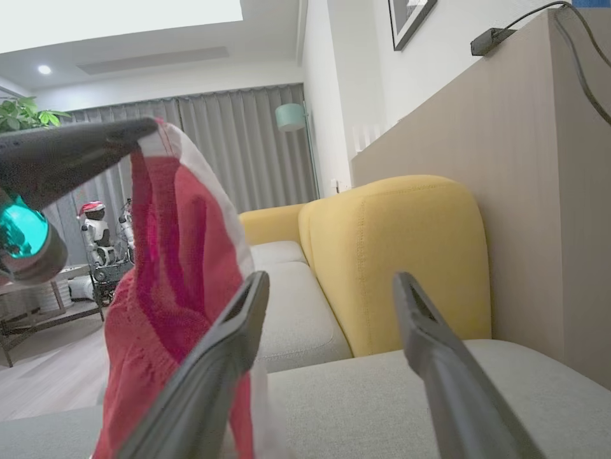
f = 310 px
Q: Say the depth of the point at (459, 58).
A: About 1.140 metres from the camera.
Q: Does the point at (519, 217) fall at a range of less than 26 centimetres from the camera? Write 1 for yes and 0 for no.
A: 0
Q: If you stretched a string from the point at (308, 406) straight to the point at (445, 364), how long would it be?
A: I get 0.387 metres.
